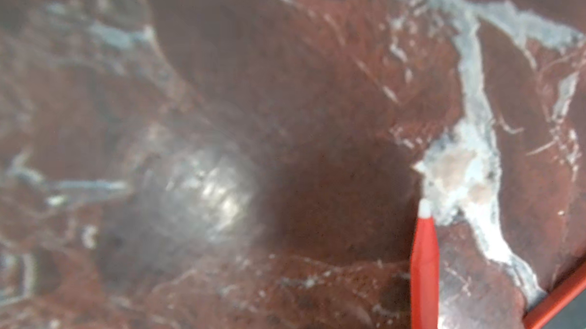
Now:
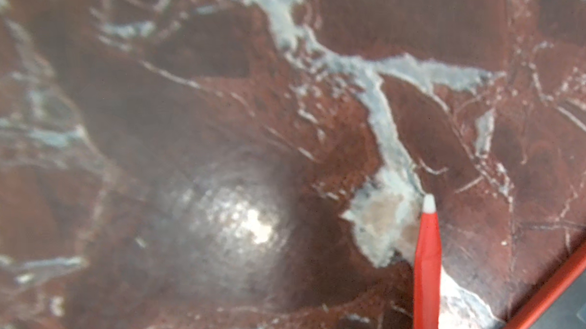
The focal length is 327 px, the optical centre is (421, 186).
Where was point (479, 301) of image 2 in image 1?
[527, 269]
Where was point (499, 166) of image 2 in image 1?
[571, 133]
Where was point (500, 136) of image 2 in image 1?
[578, 102]
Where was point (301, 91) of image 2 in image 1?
[397, 24]
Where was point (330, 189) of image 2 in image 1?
[407, 136]
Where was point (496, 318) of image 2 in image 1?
[540, 288]
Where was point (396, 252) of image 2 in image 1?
[459, 211]
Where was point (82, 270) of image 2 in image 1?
[125, 197]
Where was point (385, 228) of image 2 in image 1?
[454, 185]
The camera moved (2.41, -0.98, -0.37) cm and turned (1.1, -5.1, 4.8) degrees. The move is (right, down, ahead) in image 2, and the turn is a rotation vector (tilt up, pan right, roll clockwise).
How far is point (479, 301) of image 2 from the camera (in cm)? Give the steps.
Same point in image 1: (527, 269)
Lens distortion: small, but non-square pixels can throw off triangulation
Depth ~ 9.4 cm
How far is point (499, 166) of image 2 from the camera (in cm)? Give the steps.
Same point in image 1: (571, 133)
Lens distortion: small
Corrected for the turn = (571, 133) rotated by (-1.1, 5.1, -4.8) degrees = (602, 123)
Disparity in x = 602 - 499 = 103 px
Pixels from centre = 602 - 421 = 181 px
Depth = (focal length * move right - pixels from centre * move ahead) / disparity = (327 * 2.41 - 181 * (-0.37)) / 103 = (788.07 - (-66.97)) / 103 = 855.04 / 103 = 8.3 cm
